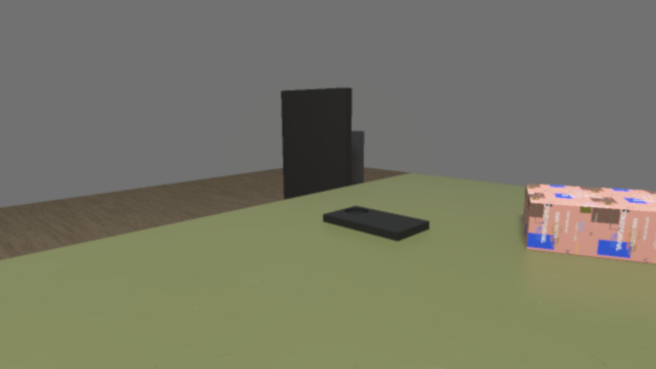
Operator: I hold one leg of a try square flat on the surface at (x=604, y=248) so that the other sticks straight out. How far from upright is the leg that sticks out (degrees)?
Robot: 90
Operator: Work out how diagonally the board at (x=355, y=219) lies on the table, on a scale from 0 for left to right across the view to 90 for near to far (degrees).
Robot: 45
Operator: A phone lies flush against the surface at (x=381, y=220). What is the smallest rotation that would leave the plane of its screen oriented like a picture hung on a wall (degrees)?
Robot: 90
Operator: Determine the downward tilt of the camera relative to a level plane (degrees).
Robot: 10
